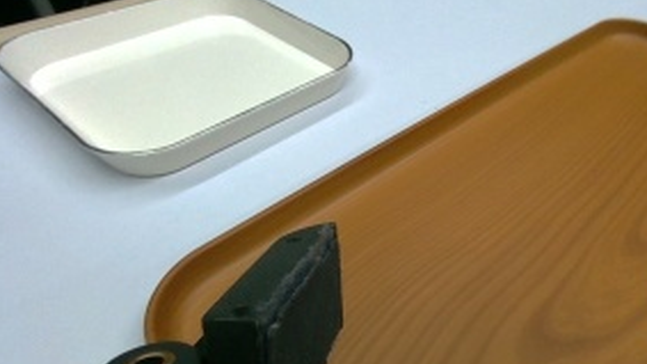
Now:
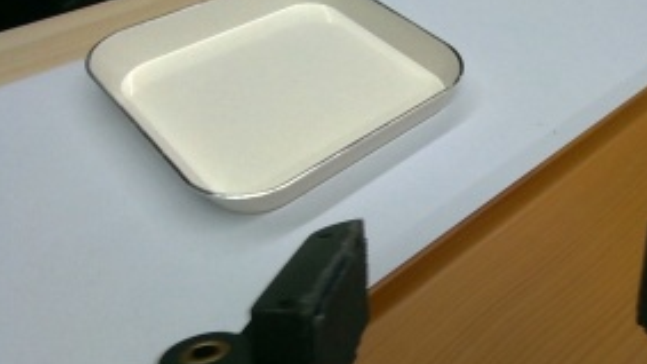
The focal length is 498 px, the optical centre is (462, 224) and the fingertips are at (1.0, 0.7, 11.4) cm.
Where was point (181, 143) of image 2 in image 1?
[83, 119]
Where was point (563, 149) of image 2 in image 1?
[435, 114]
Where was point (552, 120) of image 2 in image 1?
[433, 99]
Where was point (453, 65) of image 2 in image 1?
[344, 54]
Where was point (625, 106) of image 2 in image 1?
[496, 81]
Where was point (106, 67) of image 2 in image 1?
[15, 62]
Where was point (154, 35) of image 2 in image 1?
[64, 38]
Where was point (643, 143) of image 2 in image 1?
[511, 113]
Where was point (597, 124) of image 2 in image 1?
[467, 95]
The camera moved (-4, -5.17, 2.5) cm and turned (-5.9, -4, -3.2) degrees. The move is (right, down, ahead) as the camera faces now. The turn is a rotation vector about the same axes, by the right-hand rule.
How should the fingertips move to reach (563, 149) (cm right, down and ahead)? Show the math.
Match in image 1: (435, 114)
Lens distortion: small
With the camera's turn undone = (435, 114) rotated by (5.9, 4, 3.2) degrees = (477, 58)
Shift in y = 58 - 149 = -91 px
Pixels from centre = 58 - 224 = -166 px
Depth = (focal length * move down - pixels from centre * move ahead) / shift = (498 * (-5.17) - (-166) * 2.5) / (-91) = (-2574.66 - (-415)) / (-91) = -2159.66 / (-91) = 23.7 cm
Right of the camera = (x - centre x) * depth / focal length = (563 - 462) * 23.7 / 498 = 4.8 cm
Down from the camera = (y - centre y) * depth / focal length = (149 - 224) * 23.7 / 498 = -3.6 cm
Offset = (right, down, depth) - fingertips = (4.8, -3.6, 23.7) - (1.0, 0.7, 11.4) = (3.8, -4.3, 12.3) cm
Between the fingers? no
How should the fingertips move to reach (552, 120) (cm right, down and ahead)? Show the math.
Match in image 1: (433, 99)
Lens distortion: small
With the camera's turn undone = (433, 99) rotated by (5.9, 4, 3.2) degrees = (476, 43)
Shift in y = 43 - 120 = -77 px
Pixels from centre = 43 - 224 = -181 px
Depth = (focal length * move down - pixels from centre * move ahead) / shift = (498 * (-5.17) - (-181) * 2.5) / (-77) = (-2574.66 - (-452.5)) / (-77) = -2122.16 / (-77) = 27.6 cm
Right of the camera = (x - centre x) * depth / focal length = (552 - 462) * 27.6 / 498 = 5.0 cm
Down from the camera = (y - centre y) * depth / focal length = (120 - 224) * 27.6 / 498 = -5.8 cm
Offset = (right, down, depth) - fingertips = (5.0, -5.8, 27.6) - (1.0, 0.7, 11.4) = (4.0, -6.5, 16.2) cm
Between the fingers? no
